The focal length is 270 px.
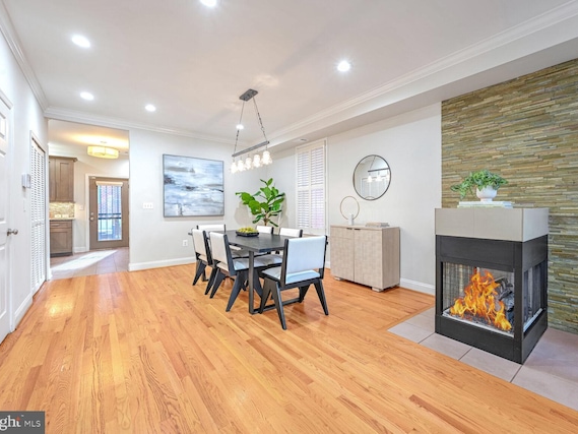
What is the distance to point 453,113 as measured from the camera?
3180 millimetres

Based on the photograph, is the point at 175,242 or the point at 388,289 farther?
the point at 175,242

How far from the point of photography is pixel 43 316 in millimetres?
2971

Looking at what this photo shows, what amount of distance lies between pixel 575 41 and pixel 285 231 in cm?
334

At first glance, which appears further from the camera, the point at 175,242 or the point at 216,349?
the point at 175,242

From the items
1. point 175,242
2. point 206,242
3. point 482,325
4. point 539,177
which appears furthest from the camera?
point 175,242

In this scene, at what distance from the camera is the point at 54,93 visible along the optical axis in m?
3.84

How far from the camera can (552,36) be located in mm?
2105

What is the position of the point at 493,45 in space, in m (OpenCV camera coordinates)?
(1.86, -1.56, 2.42)

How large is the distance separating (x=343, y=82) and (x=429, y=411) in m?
3.29

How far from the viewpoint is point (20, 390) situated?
175 centimetres

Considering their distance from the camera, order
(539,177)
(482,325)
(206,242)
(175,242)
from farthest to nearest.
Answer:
(175,242)
(206,242)
(539,177)
(482,325)

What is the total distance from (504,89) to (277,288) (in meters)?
3.06

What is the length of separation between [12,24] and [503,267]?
4426mm

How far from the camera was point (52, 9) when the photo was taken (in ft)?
7.36

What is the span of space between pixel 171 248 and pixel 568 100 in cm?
600

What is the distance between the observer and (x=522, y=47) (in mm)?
2261

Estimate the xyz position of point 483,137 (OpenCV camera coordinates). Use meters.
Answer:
(2.13, -0.87, 2.92)

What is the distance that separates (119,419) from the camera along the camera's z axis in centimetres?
149

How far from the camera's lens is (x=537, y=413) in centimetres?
144

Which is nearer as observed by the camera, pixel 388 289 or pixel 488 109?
pixel 488 109

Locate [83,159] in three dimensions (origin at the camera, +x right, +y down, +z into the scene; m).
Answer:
(-5.41, -1.53, 7.50)

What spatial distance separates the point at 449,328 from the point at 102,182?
8749 mm
